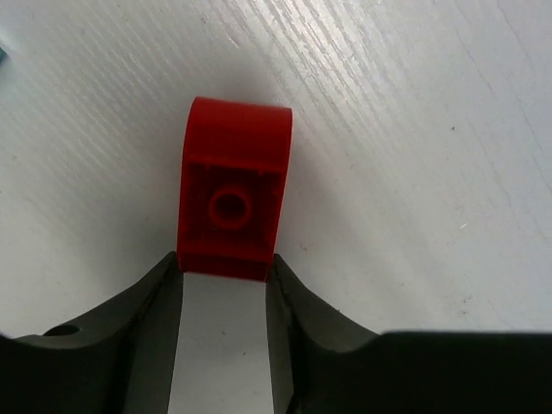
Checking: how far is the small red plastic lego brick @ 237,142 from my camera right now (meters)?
The small red plastic lego brick @ 237,142 sits about 0.113 m away.
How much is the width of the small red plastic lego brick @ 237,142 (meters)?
Looks like 0.031 m.
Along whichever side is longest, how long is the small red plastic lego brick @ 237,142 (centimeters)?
That's around 5.9 cm.
